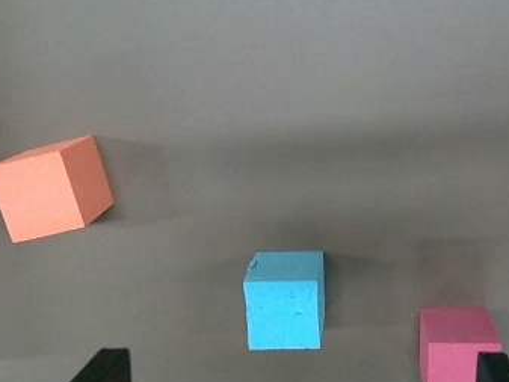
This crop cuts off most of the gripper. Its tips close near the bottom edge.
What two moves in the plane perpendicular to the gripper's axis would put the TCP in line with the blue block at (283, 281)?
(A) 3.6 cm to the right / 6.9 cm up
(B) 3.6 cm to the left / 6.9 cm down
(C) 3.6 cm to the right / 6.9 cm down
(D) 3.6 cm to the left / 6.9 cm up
B
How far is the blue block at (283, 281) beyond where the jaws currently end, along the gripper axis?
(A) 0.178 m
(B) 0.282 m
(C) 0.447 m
B
